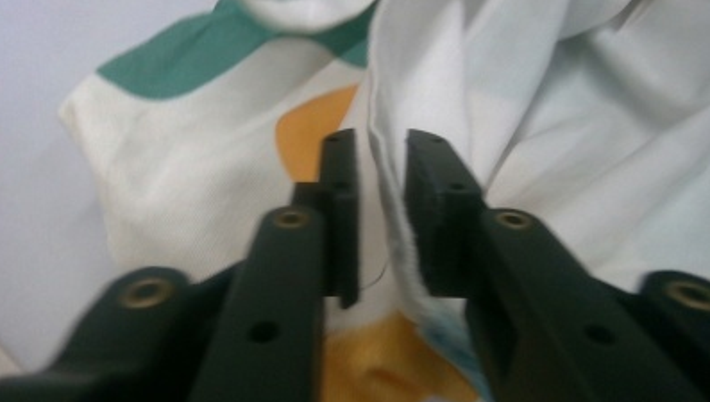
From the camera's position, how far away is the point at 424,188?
8.5 cm

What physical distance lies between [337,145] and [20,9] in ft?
0.75

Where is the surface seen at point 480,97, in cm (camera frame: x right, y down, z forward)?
(5.1, -4.3, 15.9)

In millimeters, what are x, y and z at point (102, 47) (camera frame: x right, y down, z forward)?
(-134, -82, 204)

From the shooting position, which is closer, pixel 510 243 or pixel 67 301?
pixel 510 243

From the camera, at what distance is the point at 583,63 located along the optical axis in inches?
7.45

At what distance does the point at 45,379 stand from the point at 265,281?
0.093 ft

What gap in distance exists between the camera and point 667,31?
185 millimetres

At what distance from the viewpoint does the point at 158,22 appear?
21.6 centimetres

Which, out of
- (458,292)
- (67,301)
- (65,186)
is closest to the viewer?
(458,292)

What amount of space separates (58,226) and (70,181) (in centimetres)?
2.1

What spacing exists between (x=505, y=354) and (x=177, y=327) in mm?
50

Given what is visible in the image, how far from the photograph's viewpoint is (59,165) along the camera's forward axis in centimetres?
17.3

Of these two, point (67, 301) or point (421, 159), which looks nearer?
point (421, 159)

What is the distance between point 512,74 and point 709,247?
98 mm

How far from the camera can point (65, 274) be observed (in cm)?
15.1

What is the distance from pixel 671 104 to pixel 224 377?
8.49 inches

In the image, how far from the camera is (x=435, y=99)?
136 mm

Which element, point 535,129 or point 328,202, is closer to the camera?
point 328,202

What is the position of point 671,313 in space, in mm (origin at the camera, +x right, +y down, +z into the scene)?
(44, 16, 54)

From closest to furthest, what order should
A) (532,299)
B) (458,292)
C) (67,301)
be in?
(532,299)
(458,292)
(67,301)

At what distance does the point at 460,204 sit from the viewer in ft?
0.25

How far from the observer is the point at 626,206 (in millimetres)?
148
